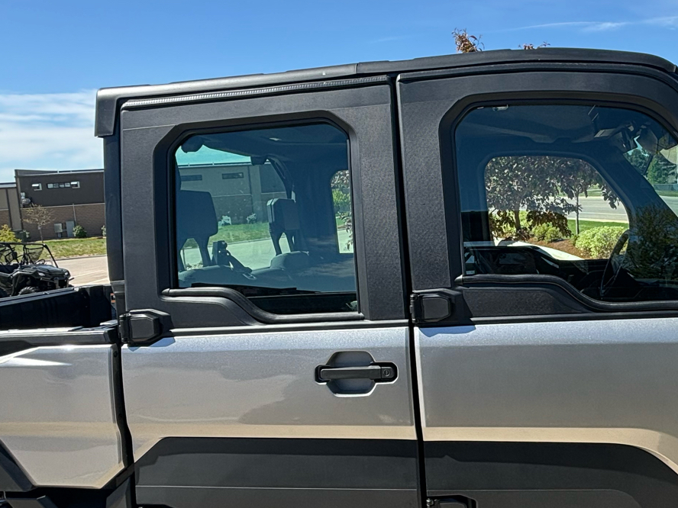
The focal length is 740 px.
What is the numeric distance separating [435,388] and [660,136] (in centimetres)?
104

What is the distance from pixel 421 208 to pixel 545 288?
17.5 inches

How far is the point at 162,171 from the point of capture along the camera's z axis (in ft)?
8.01

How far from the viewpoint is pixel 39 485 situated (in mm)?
2525

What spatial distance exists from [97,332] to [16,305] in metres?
1.48

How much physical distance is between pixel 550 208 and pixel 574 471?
0.83 m

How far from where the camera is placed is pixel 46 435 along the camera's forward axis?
2484 mm

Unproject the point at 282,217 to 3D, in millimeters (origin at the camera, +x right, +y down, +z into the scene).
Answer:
(-168, -117, 2406)

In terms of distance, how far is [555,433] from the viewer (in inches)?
82.1

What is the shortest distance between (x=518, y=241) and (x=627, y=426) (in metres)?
0.64

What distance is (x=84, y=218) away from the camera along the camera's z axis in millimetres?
54739

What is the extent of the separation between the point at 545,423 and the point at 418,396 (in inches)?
14.9

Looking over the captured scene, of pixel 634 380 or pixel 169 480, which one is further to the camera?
pixel 169 480

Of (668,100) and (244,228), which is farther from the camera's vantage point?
(244,228)

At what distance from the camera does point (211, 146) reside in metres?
2.47

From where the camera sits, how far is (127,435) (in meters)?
2.42

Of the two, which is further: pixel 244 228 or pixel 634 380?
pixel 244 228

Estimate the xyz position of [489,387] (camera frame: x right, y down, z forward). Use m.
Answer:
(0.44, 0.39, 2.11)

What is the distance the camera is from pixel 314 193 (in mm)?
2388

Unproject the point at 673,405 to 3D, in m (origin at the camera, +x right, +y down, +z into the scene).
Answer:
(0.96, 0.44, 1.99)

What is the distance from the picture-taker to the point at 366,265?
2.26 meters
